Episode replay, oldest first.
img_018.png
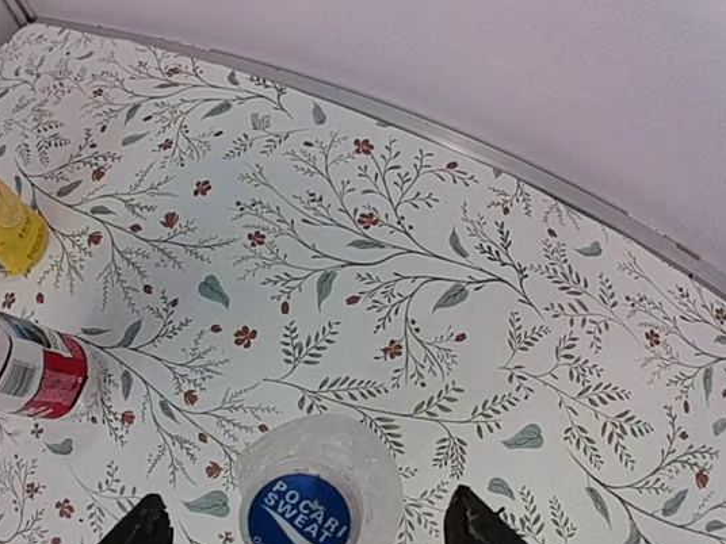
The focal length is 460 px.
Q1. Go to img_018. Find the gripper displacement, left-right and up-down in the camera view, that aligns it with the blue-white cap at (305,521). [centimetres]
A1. 0.0 centimetres to the left, 0.5 centimetres down

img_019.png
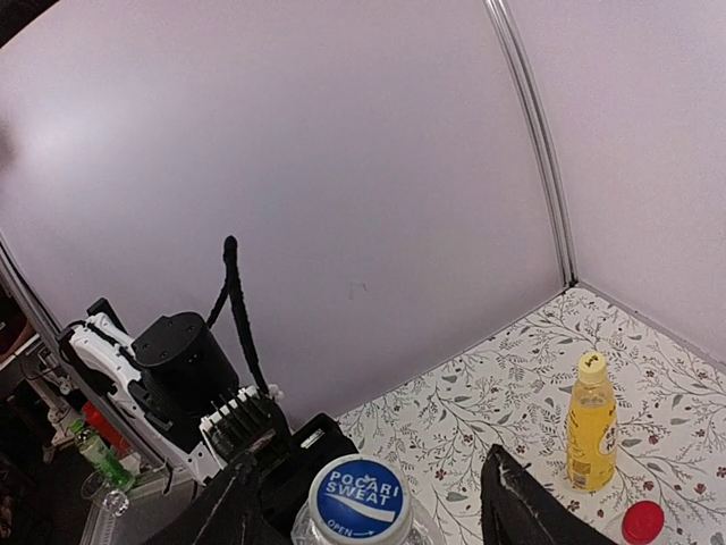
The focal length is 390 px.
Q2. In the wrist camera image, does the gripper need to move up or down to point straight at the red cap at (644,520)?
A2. Down

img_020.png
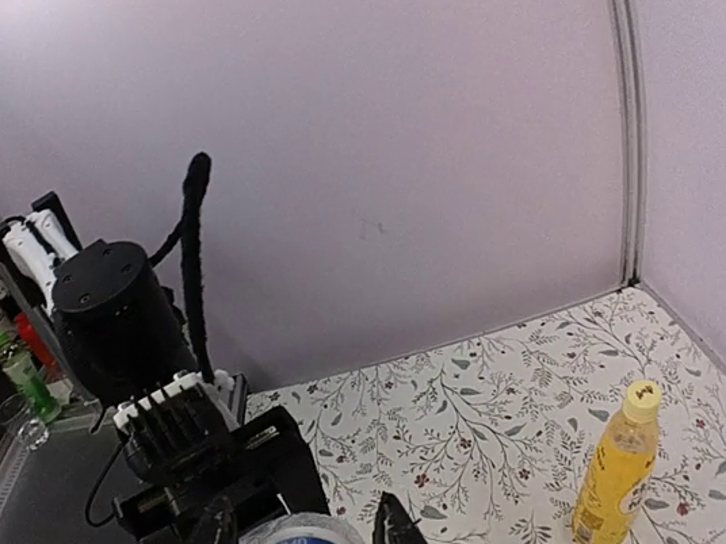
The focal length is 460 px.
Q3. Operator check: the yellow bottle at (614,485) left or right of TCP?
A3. Right

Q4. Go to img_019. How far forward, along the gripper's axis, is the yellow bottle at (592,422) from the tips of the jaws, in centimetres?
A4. About 17.3 centimetres

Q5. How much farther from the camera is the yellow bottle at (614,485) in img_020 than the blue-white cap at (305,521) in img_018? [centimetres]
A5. 20.0 centimetres

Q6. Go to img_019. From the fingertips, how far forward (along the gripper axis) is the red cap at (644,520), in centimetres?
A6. About 2.6 centimetres

